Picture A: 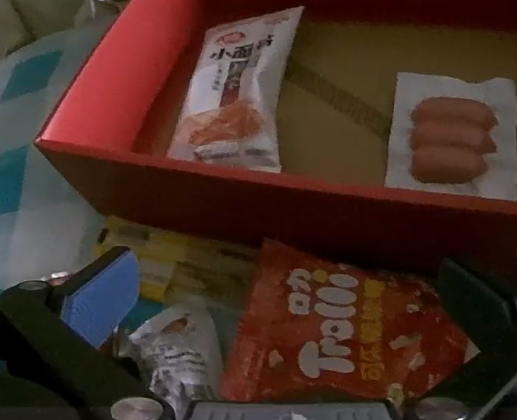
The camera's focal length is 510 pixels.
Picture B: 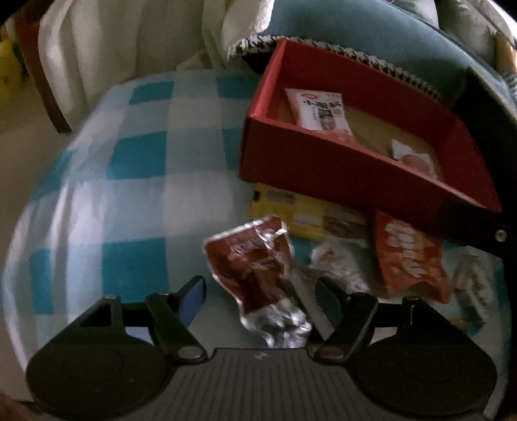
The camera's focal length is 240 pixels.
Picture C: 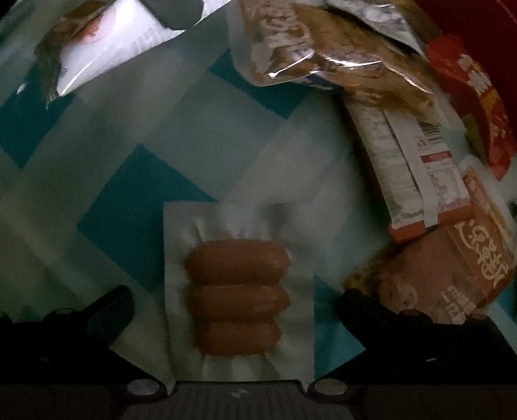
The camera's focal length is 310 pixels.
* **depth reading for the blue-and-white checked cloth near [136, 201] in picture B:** 0.179 m.
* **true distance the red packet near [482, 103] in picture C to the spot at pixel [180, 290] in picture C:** 0.219 m.
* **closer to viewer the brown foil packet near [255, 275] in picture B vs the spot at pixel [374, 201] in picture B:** The brown foil packet near [255, 275] in picture B.
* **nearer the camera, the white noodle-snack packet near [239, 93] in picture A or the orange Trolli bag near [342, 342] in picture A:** The orange Trolli bag.
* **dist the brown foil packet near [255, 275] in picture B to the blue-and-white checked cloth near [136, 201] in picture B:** 0.118 m.
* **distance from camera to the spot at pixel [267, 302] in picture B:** 0.133 m.
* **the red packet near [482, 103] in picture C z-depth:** 0.168 m.
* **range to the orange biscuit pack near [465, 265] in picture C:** 0.147 m.
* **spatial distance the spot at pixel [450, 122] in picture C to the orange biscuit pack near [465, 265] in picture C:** 0.088 m.
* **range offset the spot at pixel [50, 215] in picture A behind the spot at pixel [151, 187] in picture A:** 0.073 m.
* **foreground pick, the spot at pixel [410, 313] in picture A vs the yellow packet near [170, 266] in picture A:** The spot at pixel [410, 313] in picture A.
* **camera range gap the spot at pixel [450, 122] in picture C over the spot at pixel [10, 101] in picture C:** 0.032 m.
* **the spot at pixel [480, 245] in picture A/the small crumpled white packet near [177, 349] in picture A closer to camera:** The spot at pixel [480, 245] in picture A.
